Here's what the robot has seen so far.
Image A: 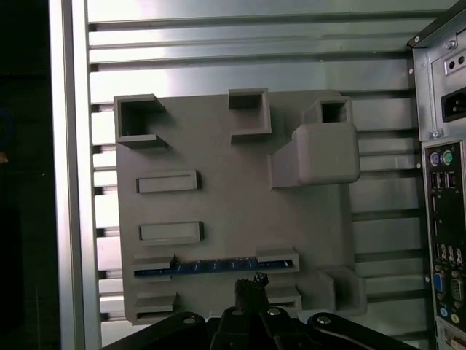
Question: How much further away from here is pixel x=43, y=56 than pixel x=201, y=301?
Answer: 814 mm

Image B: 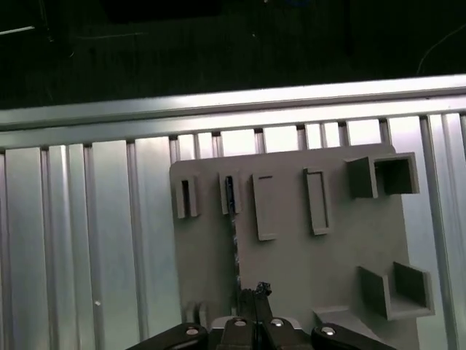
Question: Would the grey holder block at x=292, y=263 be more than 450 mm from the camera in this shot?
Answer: nope

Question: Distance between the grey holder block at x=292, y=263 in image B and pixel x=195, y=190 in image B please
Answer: 107 mm

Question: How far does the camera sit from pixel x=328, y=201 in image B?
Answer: 248 mm

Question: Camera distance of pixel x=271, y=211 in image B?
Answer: 249 mm

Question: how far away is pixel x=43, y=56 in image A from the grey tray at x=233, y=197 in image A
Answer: 1183 mm

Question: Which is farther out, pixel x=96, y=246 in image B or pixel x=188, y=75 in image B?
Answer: pixel x=188, y=75 in image B

